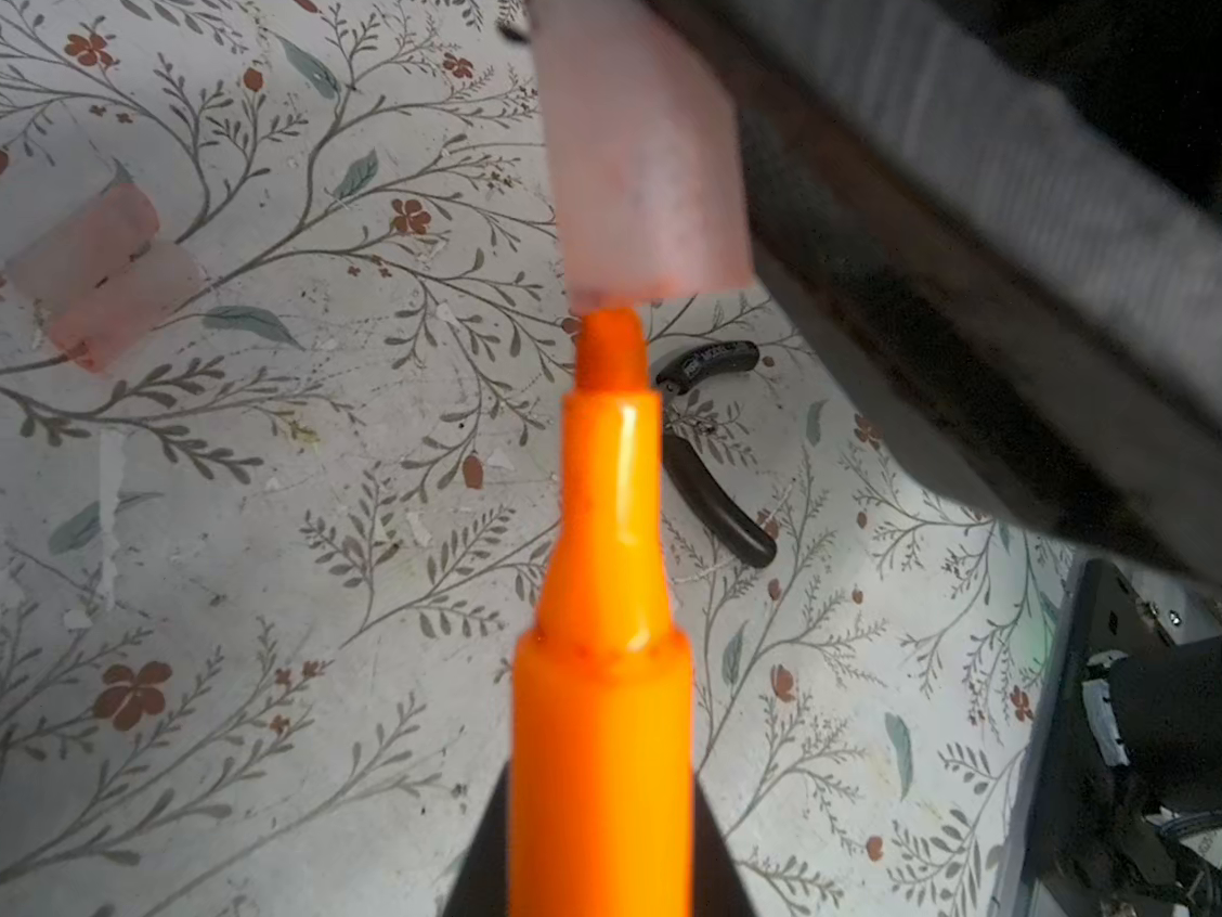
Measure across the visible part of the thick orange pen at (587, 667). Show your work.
Physical size ≈ 1.5 cm
Edges: (514, 667), (692, 667)
Apparent size = 692 − 514 = 178 px
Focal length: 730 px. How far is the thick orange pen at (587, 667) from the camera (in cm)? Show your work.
Distance from the camera = focal length × physical size / apparent size = 730 × 1.5 / 178 = 6.2 cm
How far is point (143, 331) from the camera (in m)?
0.193
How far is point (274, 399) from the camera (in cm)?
20.8
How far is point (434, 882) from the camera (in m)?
0.175
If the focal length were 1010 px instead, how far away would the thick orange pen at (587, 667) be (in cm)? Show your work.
Distance from the camera = focal length × physical size / apparent size = 1010 × 1.5 / 178 = 8.5 cm
